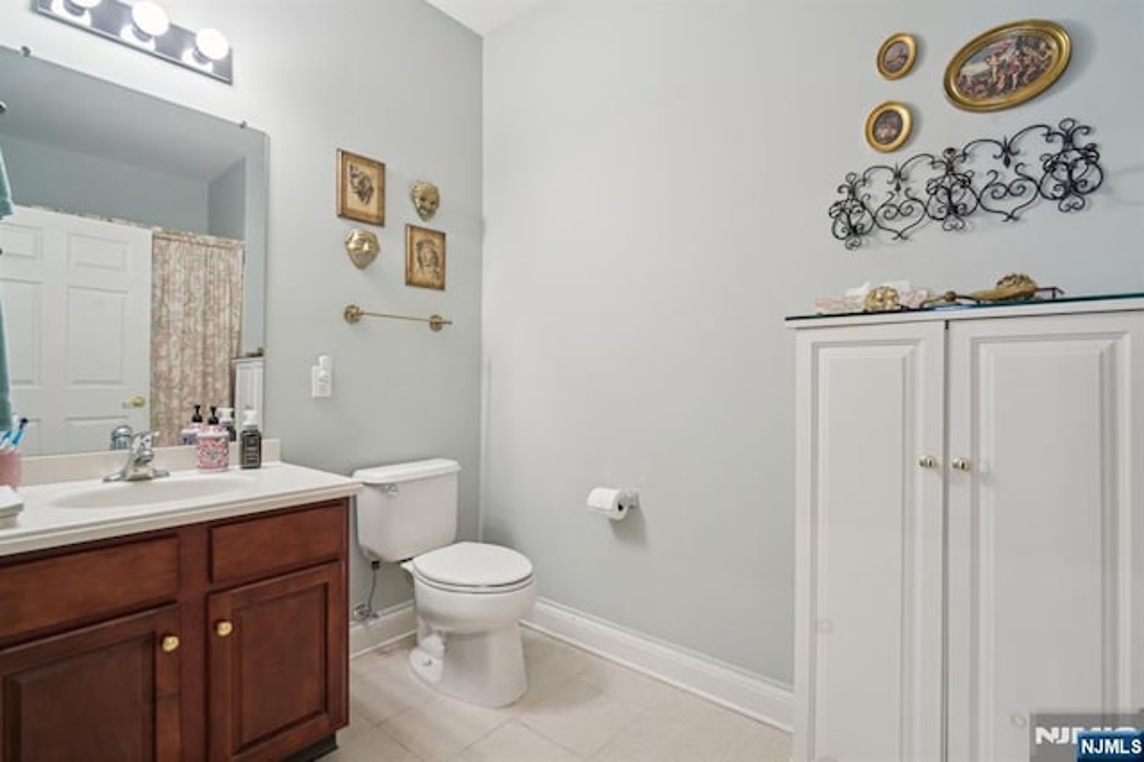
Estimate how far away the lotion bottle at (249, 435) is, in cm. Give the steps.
Edge pixels: (250, 408), (250, 469)
Real span ≈ 20.9 cm
Span in the image = 469 − 408 = 61 px
Focal length ≈ 510 px
Distance from the camera = focal length × real span ÷ span in the image = 510 × 20.9 ÷ 61 = 174.7 cm
